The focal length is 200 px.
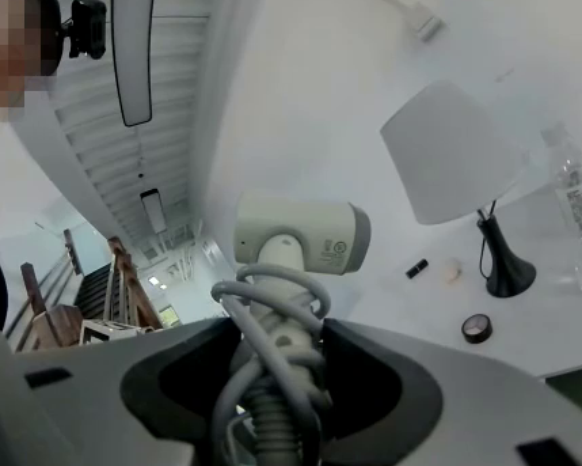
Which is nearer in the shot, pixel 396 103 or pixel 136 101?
pixel 396 103

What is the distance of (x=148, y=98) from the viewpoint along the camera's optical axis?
3.410ft

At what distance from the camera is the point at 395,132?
0.274 metres

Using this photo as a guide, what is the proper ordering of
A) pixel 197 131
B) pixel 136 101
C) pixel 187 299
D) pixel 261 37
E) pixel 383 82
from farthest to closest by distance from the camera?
pixel 187 299 → pixel 197 131 → pixel 136 101 → pixel 261 37 → pixel 383 82

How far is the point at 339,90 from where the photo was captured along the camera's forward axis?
27.65 inches

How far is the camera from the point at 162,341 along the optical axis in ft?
0.225

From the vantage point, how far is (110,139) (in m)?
1.503

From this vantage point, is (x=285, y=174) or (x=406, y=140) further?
(x=285, y=174)

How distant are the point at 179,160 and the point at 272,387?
3.065 m

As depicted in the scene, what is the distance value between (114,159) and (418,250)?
9.148 ft

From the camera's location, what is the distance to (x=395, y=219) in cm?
78.7

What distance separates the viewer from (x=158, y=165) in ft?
7.587

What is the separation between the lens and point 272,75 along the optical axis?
907 millimetres

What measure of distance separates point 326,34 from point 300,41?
0.479 ft

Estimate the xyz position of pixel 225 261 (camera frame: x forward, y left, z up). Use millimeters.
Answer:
(3168, 1033, -459)

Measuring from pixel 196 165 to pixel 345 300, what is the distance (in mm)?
2342

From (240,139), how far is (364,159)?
0.980 m

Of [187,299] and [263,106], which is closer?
[263,106]

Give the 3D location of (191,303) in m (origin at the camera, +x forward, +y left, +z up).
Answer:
(4.807, 2.504, -1.822)

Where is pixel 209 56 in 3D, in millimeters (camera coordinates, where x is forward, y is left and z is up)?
(1229, 637, 1385)

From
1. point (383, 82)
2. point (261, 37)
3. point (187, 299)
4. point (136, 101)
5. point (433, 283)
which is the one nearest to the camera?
point (433, 283)

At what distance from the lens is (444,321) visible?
1.109 ft

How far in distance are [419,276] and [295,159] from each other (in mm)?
823
